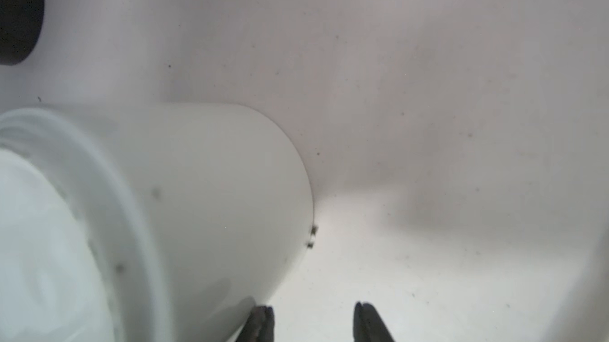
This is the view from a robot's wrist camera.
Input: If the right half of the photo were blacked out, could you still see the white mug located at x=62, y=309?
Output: Yes.
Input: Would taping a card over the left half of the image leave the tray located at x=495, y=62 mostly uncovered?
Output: Yes.
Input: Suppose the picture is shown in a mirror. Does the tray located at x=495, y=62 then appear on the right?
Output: No.
